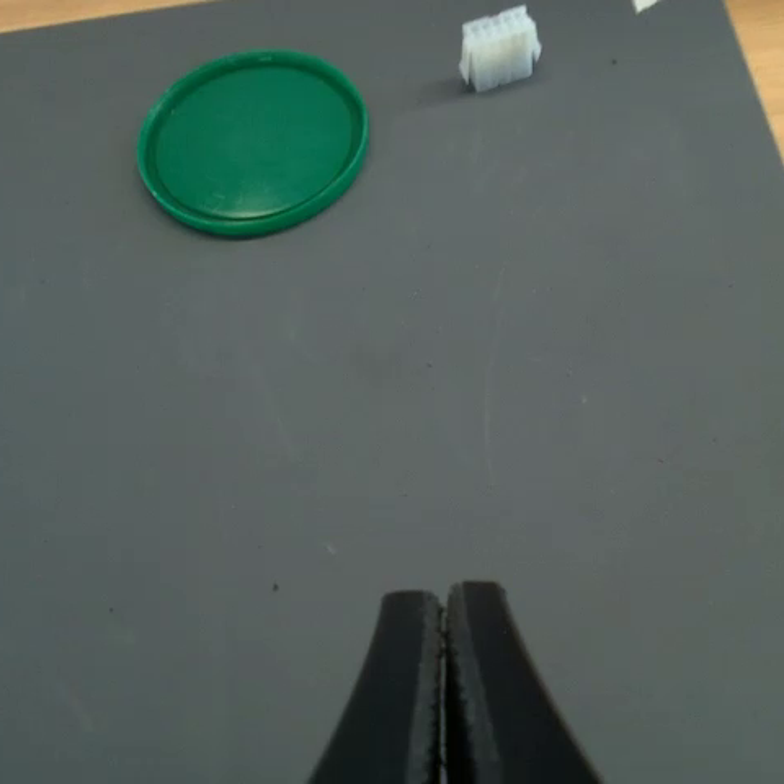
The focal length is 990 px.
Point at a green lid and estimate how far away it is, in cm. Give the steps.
Location: (253, 142)
Edges: (142, 180), (365, 106)
Apparent size = √((365 − 142)² + (180 − 106)²) = 235 px
True size ≈ 8.8 cm
Distance from the camera = focal length × true size ÷ apparent size = 990 × 8.8 ÷ 235 = 37.1 cm
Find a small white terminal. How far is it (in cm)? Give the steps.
Location: (500, 51)
Edges: (459, 61), (538, 37)
Apparent size = √((538 − 459)² + (61 − 37)²) = 83 px
True size ≈ 3.1 cm
Distance from the camera = focal length × true size ÷ apparent size = 990 × 3.1 ÷ 83 = 37.0 cm
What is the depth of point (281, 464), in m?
0.313
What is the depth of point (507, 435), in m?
0.310
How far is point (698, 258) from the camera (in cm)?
33.5
